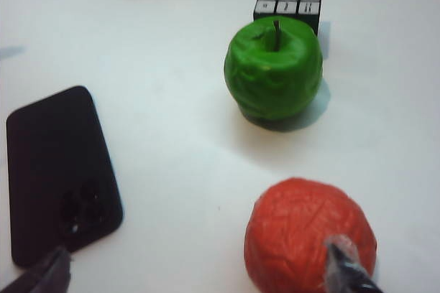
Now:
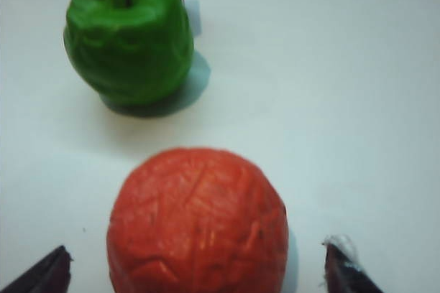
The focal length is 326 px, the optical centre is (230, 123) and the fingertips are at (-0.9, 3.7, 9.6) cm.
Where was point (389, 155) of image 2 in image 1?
out of view
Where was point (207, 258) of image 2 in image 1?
[315, 269]
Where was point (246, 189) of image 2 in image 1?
[351, 228]
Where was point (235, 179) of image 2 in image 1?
[343, 218]
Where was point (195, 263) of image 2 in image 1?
[306, 270]
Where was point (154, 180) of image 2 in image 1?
[285, 203]
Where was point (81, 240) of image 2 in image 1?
[217, 215]
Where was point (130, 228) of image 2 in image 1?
[267, 232]
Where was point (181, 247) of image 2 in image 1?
[299, 256]
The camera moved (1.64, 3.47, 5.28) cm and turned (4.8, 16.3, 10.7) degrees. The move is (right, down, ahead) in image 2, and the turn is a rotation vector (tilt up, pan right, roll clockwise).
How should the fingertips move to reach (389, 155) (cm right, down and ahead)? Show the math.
Same point in image 1: out of view, so can't triangulate
Depth by eye: about 20.3 cm
Right of the camera = (x - centre x) * depth / focal length = (389 - 230) * 20.3 / 326 = 9.9 cm
Down from the camera = (y - centre y) * depth / focal length = (155 - 123) * 20.3 / 326 = 2.0 cm
Offset = (right, down, depth) - fingertips = (9.9, 2.0, 20.3) - (-0.9, 3.7, 9.6) = (10.8, -1.7, 10.7) cm
Between the fingers? no
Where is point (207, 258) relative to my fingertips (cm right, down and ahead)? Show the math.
Same point in image 1: (315, 269)
Lens distortion: small
Without the rotation = (315, 269) rotated by (-4.8, -16.3, -10.7) degrees = (250, 286)
Parallax in x = 250 - 207 = 43 px
Pixels from centre = 250 - 230 = 20 px
Depth = (focal length * move right - pixels from centre * move ahead) / parallax = (326 * 1.64 - 20 * 5.28) / 43 = (534.64 - 105.6) / 43 = 429.04 / 43 = 10.0 cm
Right of the camera = (x - centre x) * depth / focal length = (207 - 230) * 10.0 / 326 = -0.7 cm
Down from the camera = (y - centre y) * depth / focal length = (258 - 123) * 10.0 / 326 = 4.1 cm
Offset = (right, down, depth) - fingertips = (-0.7, 4.1, 10.0) - (-0.9, 3.7, 9.6) = (0.2, 0.4, 0.4) cm
Between the fingers? yes
